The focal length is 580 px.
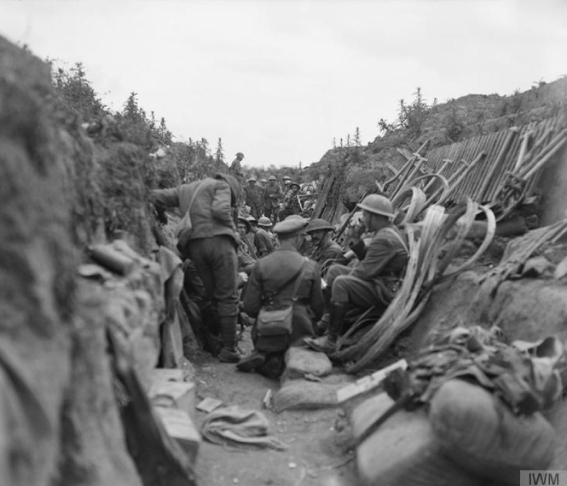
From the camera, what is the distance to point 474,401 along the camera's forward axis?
3.22 metres

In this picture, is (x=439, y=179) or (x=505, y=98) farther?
(x=505, y=98)

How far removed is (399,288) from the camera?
6.50 metres

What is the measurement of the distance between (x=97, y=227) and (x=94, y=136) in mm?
1446

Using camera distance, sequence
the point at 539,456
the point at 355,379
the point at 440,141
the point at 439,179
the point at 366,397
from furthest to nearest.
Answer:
the point at 440,141 → the point at 439,179 → the point at 355,379 → the point at 366,397 → the point at 539,456

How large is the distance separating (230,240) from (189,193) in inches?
28.4

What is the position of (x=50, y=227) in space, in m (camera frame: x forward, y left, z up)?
(2.34, 0.94, 0.06)

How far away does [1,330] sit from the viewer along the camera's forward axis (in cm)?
196

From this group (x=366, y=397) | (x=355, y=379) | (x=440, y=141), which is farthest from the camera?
(x=440, y=141)

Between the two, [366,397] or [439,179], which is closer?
[366,397]

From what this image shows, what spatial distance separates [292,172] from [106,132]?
92.2ft

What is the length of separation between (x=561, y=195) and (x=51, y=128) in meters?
6.14

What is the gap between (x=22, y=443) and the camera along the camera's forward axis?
1.89 metres

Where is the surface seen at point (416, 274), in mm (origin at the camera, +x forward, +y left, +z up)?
(6223, -1431, -342)

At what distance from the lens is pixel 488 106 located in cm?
1642

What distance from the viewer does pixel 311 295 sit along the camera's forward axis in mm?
6605

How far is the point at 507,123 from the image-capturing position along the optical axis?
1045 centimetres

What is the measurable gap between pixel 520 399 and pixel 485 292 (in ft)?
8.09

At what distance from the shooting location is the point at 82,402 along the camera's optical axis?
7.87 ft

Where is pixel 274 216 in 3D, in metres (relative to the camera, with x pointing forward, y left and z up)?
(19.08, 0.31, 0.87)

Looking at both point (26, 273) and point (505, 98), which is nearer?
point (26, 273)

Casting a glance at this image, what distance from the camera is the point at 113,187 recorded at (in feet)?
15.7

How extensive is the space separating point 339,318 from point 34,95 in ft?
15.3
